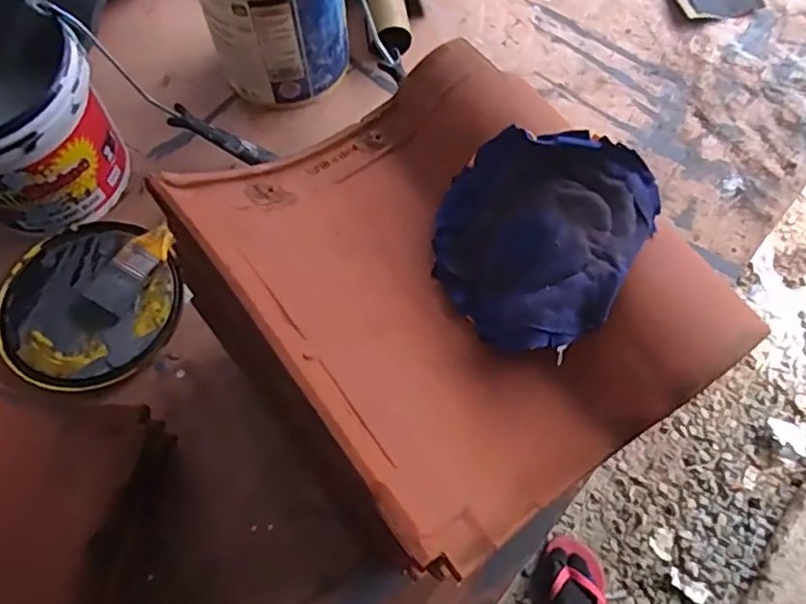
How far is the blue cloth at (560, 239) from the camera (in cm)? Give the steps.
Edge pixels: (434, 232), (654, 232)
True size: about 15.6 cm
Size in pixels = 654 - 434 = 220 px
Focal length: about 640 px
Depth = focal length * true size / size in pixels = 640 * 15.6 / 220 = 45.4 cm
